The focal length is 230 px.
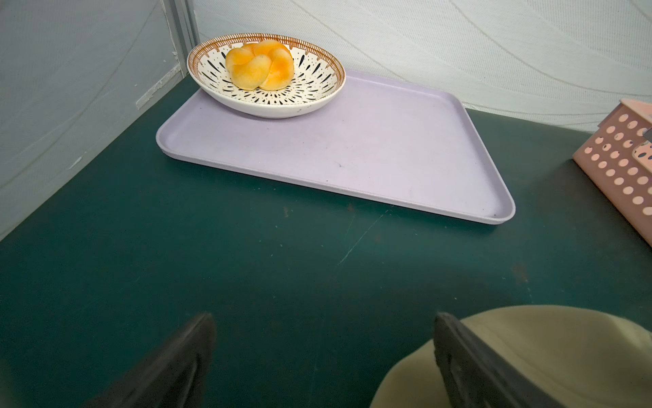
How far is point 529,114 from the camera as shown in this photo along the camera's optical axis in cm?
42.5

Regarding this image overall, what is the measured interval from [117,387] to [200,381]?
0.033 metres

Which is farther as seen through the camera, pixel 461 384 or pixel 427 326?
pixel 427 326

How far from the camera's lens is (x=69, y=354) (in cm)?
12.9

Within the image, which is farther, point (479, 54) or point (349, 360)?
point (479, 54)

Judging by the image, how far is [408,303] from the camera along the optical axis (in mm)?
172

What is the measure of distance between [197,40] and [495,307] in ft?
1.730

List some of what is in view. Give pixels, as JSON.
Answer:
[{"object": "tan cap", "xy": [550, 349]}]

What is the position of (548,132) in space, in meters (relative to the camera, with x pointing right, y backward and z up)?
(0.387, -0.389, 0.103)

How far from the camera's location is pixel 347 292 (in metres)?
0.171

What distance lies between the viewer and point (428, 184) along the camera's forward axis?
0.253 meters

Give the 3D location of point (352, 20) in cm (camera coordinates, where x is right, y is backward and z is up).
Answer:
(4.8, -35.7, 25.9)

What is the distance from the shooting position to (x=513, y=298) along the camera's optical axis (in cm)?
18.7

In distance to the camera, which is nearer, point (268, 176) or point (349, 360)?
point (349, 360)

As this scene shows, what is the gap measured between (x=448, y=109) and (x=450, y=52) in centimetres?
8.6

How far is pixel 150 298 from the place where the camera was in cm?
15.2

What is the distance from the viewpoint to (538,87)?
0.395 meters

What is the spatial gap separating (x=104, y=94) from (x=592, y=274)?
55.1cm
